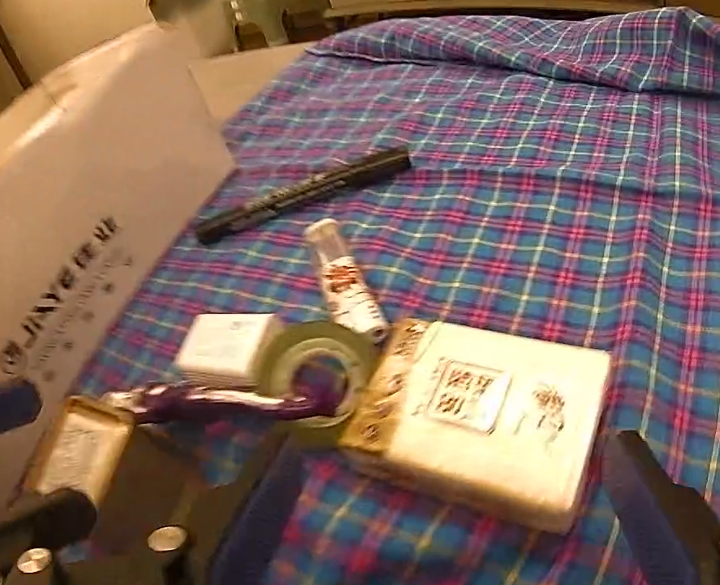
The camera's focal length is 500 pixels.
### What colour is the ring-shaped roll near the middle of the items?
The ring-shaped roll is green.

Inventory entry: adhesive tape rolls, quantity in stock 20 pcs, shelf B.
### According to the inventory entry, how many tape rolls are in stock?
The entry lists 20 pcs in stock.

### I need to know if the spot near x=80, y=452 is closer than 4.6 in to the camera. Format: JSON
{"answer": false}

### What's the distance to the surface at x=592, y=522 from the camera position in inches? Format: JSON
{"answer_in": 5.0}

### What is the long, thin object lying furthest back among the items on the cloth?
It is a black marker pen.

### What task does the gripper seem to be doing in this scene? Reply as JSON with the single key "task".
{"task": "reaching toward small items on a cloth-covered surface, perhaps to pick one up"}

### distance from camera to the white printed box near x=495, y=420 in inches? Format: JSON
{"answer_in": 5.3}

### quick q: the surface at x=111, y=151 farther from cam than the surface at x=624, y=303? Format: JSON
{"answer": true}

